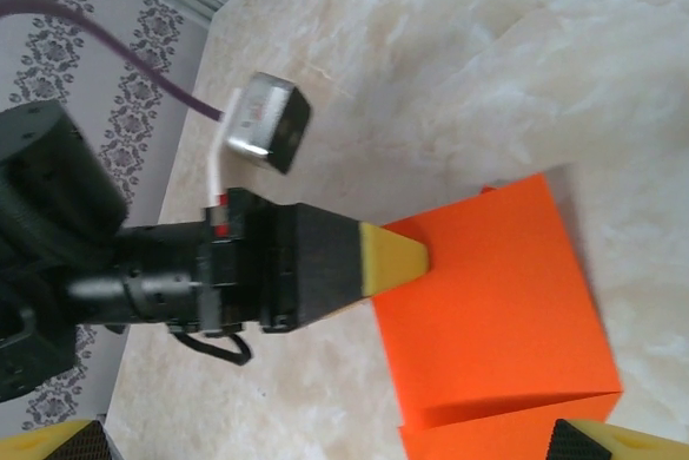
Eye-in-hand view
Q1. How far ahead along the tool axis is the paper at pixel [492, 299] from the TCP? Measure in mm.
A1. approximately 125 mm

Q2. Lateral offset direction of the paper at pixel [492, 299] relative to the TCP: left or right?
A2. right

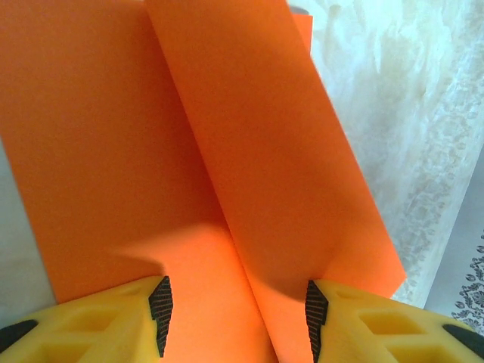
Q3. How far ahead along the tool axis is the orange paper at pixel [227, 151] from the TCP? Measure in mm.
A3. approximately 11 mm

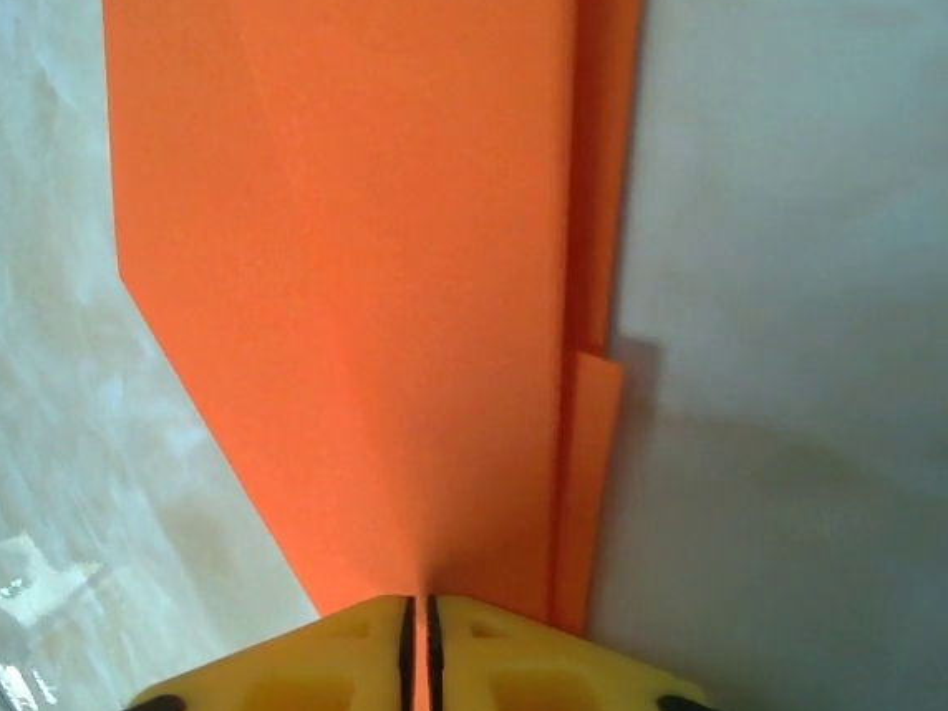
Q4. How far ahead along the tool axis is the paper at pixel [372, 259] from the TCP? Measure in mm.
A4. approximately 17 mm

